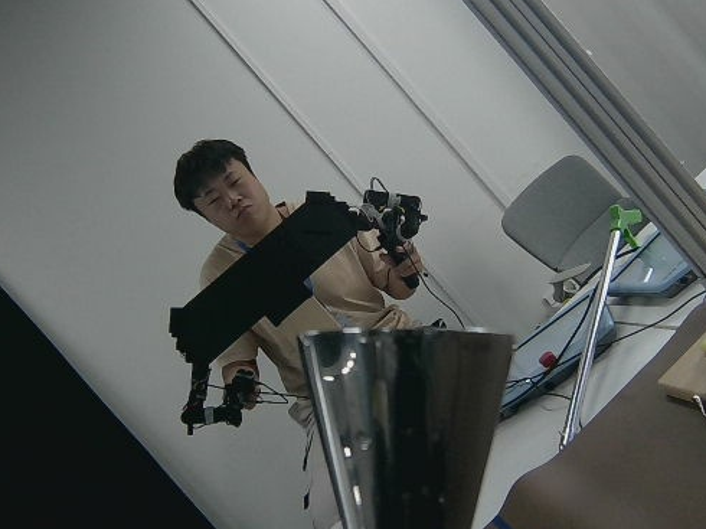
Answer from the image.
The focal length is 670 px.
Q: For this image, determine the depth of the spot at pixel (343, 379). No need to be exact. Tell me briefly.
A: From the lens, the spot at pixel (343, 379) is about 13 centimeters away.
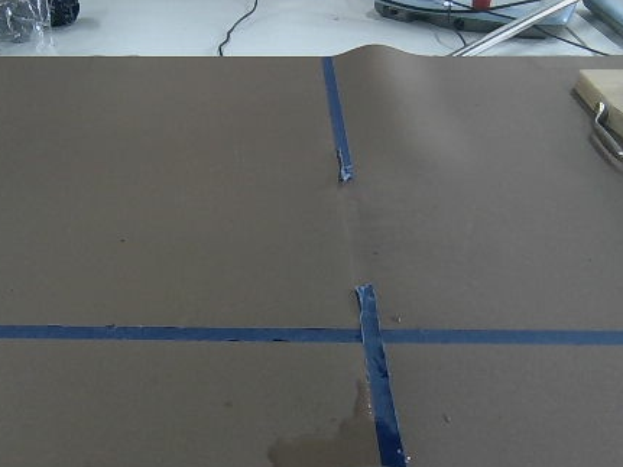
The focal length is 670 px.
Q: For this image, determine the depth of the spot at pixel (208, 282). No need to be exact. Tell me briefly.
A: From the lens, the spot at pixel (208, 282) is about 38 centimeters away.
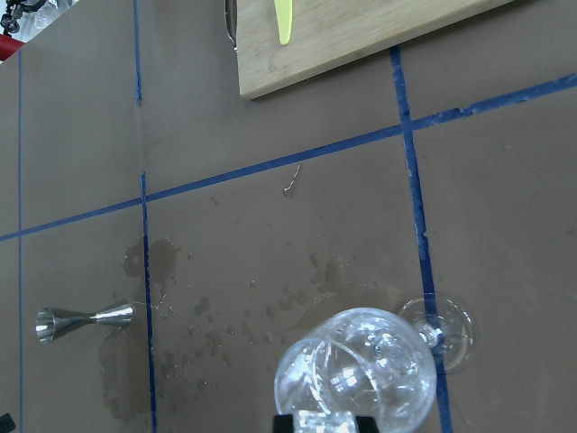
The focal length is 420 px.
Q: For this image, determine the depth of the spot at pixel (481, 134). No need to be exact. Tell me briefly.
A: From the lens, the spot at pixel (481, 134) is about 36 centimeters away.
